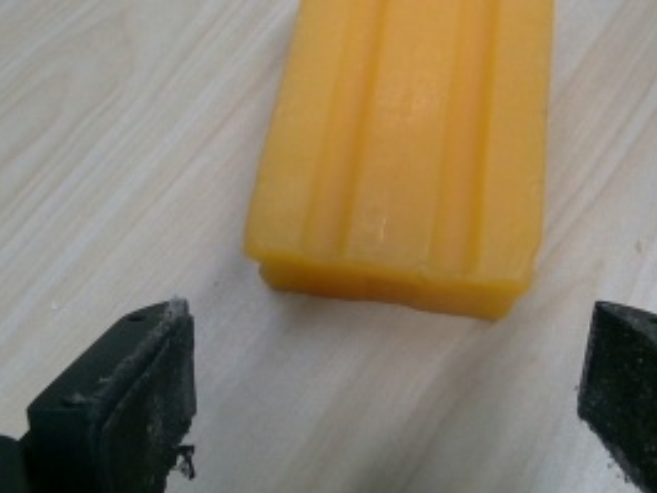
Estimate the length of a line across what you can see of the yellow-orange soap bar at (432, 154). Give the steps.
Real span ~ 6.8 cm
Endpoints: (268, 146), (544, 160)
Span in the image = sqrt((544 - 268)**2 + (160 - 146)**2) = 276 px
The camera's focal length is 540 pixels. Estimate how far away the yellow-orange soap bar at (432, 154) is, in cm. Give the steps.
Distance from the camera = focal length * real span / span in the image = 540 * 6.8 / 276 = 13.3 cm
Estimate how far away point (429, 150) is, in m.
0.133
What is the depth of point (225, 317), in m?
0.155
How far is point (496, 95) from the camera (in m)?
0.137
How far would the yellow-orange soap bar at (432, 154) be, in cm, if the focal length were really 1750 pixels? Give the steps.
Distance from the camera = focal length * real span / span in the image = 1750 * 6.8 / 276 = 43.1 cm
